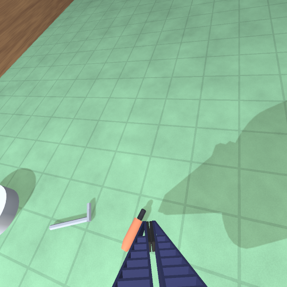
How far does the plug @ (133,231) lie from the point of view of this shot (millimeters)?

164 mm.

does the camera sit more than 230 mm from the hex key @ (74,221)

Nope.

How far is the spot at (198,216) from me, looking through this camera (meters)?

0.167 m.

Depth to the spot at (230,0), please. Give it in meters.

0.368 m.

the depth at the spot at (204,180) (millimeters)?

184 mm.

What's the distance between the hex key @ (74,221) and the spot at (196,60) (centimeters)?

29.9 cm.

